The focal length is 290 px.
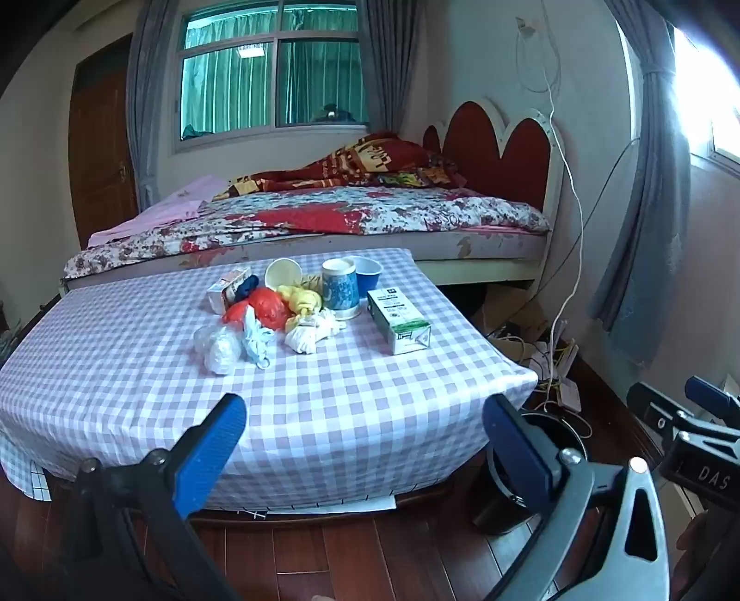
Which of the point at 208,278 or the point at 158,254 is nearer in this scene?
the point at 208,278

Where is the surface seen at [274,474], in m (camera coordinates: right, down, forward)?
(-0.107, 0.192, 0.293)

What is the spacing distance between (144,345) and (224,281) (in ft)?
0.644

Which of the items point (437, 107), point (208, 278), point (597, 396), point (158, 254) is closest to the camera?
point (208, 278)

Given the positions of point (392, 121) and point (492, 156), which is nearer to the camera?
point (492, 156)

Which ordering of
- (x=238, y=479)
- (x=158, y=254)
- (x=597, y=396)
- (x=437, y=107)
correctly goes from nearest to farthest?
(x=238, y=479)
(x=158, y=254)
(x=597, y=396)
(x=437, y=107)

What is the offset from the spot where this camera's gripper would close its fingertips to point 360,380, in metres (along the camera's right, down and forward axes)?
(-0.001, 0.044, 0.210)

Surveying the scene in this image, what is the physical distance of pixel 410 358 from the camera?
1.224 ft

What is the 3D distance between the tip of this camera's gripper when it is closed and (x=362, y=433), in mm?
188

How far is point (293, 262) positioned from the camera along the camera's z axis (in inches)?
19.82

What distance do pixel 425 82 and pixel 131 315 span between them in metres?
2.476

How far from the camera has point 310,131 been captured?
178.8cm

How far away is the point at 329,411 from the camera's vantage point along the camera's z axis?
0.981ft

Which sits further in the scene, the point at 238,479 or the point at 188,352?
the point at 188,352

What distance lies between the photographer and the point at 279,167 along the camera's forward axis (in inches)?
72.46

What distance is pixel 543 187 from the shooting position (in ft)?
2.963

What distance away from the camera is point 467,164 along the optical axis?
55.12 inches

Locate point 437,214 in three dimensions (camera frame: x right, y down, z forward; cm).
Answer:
(24.3, -32.6, 84.5)

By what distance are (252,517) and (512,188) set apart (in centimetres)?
151.6

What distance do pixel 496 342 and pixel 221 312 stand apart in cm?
87.9

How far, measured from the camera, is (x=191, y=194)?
1.401 metres

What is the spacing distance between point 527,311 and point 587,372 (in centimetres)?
37.4

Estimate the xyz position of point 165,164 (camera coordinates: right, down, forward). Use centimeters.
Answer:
(-153.3, -118.5, 158.1)

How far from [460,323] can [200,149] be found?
2.227 meters

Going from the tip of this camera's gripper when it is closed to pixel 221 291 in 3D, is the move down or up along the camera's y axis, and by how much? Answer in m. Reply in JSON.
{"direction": "up", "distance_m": 0.078}

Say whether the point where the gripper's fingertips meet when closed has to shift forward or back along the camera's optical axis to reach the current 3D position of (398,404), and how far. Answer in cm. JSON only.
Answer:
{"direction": "forward", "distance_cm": 17.6}

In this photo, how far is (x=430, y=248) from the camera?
86.7 cm
